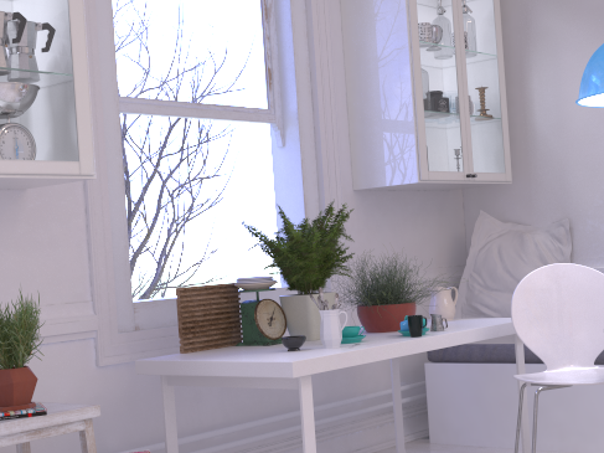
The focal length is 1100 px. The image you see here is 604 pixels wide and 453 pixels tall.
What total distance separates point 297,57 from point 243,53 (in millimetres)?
256

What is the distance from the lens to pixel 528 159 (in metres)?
5.67

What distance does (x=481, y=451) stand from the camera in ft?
16.2

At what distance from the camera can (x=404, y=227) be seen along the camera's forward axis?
553 cm

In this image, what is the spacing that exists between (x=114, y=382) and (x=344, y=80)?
192 centimetres

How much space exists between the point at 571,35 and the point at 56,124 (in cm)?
296

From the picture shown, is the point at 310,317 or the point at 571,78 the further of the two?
the point at 571,78

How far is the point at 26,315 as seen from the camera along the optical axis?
10.7 ft

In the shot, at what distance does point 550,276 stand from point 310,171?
54.7 inches

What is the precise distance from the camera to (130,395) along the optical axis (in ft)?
13.7

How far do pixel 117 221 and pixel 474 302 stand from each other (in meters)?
2.09

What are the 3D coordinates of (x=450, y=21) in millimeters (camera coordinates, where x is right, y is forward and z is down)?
(715, 5259, -982)

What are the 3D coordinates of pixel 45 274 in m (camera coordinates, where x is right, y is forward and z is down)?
(-0.90, 3.94, 0.17)

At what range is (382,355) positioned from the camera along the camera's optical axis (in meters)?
3.69

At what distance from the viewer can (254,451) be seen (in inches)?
182

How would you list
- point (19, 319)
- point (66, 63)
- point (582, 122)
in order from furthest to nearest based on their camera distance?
1. point (582, 122)
2. point (66, 63)
3. point (19, 319)

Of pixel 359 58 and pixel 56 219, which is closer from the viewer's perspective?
pixel 56 219

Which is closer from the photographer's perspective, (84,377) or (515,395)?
(84,377)

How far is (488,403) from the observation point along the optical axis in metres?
5.00

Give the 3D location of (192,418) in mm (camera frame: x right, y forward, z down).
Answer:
(-430, 4398, 763)

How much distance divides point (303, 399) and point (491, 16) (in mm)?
2816

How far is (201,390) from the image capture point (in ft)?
14.6

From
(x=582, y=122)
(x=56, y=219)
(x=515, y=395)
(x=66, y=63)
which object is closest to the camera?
(x=66, y=63)
